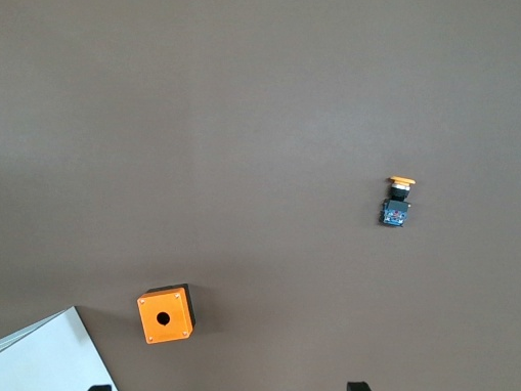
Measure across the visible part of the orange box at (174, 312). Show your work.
Actual size ≈ 8.2 cm
Opposite edges: (142, 319), (192, 309)
Size in pixels = √((192 - 142)² + (319 - 309)²) = 51 px
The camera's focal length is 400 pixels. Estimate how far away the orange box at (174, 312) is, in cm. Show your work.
Depth = focal length · actual size / size in pixels = 400 · 8.2 / 51 = 64.3 cm
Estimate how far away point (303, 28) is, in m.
0.621
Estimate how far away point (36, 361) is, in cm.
54.7
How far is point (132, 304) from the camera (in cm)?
70.2
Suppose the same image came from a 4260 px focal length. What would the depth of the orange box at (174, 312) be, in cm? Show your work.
Depth = focal length · actual size / size in pixels = 4260 · 8.2 / 51 = 684.9 cm
